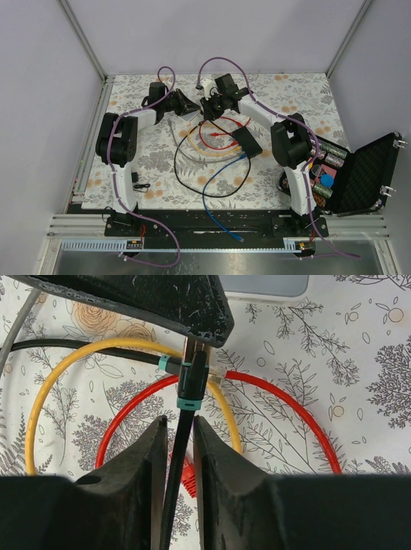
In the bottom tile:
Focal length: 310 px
My fingers vs the plug seen at (193, 381): how far apart, left to right in meters?
Answer:
0.006m right
What's the distance to the plug seen at (193, 381) from the camera position?
Options: 0.552m | 0.130m | 0.268m | 1.138m
Answer:
0.130m
